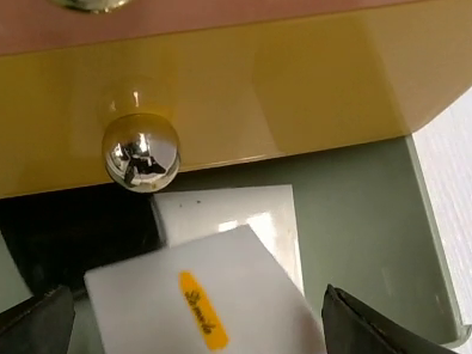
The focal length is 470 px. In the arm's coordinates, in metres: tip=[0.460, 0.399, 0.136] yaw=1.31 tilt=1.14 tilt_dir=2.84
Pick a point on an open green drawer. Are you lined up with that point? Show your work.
Open green drawer: at (378, 227)
Going straight down, the gripper lands at: (195, 306)
Gap right in the picture ≈ 0.075 m
Gap up in the picture ≈ 0.033 m
Picture right, in the arm's axes = (cos(yaw), sin(yaw)) = (cos(1.31), sin(1.31)) = (0.258, 0.966)
Picture up, in the arm's axes = (-sin(yaw), cos(yaw)) = (-0.966, 0.258)
Move = gap right × picture right + gap up × picture up = 0.075 × (0.258, 0.966) + 0.033 × (-0.966, 0.258) = (-0.013, 0.081) m
Goal = tip + move = (0.460, 0.399) + (-0.013, 0.081) = (0.447, 0.480) m
Length of the move = √((-0.013)² + 0.081²) = 0.082 m
Lined up (within 0.02 m)? 0.082 ≥ 0.02, so no
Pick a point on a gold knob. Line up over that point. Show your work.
Gold knob: at (140, 150)
Going straight down, the gripper lands at: (195, 306)
Gap right in the picture ≈ -0.017 m
Gap up in the picture ≈ 0.036 m
Picture right, in the arm's axes = (cos(yaw), sin(yaw)) = (cos(1.31), sin(1.31)) = (0.258, 0.966)
Picture up, in the arm's axes = (-sin(yaw), cos(yaw)) = (-0.966, 0.258)
Move = gap right × picture right + gap up × picture up = -0.017 × (0.258, 0.966) + 0.036 × (-0.966, 0.258) = (-0.039, -0.007) m
Goal = tip + move = (0.460, 0.399) + (-0.039, -0.007) = (0.421, 0.392) m
Length of the move = √((-0.039)² + (-0.007)²) = 0.040 m
Lined up to begin with (within 0.02 m)? 0.040 ≥ 0.02, so no
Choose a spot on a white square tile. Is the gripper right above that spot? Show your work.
White square tile: at (204, 329)
Going straight down, the gripper lands at: (195, 306)
Gap right in the picture ≈ 0.003 m
Gap up in the picture ≈ -0.008 m
Picture right, in the arm's axes = (cos(yaw), sin(yaw)) = (cos(1.31), sin(1.31)) = (0.258, 0.966)
Picture up, in the arm's axes = (-sin(yaw), cos(yaw)) = (-0.966, 0.258)
Move = gap right × picture right + gap up × picture up = 0.003 × (0.258, 0.966) + (-0.008) × (-0.966, 0.258) = (0.009, 0.001) m
Goal = tip + move = (0.460, 0.399) + (0.009, 0.001) = (0.469, 0.400) m
Length of the move = √(0.009² + 0.001²) = 0.009 m
Lined up (within 0.02 m)? 0.009 < 0.02, so yes
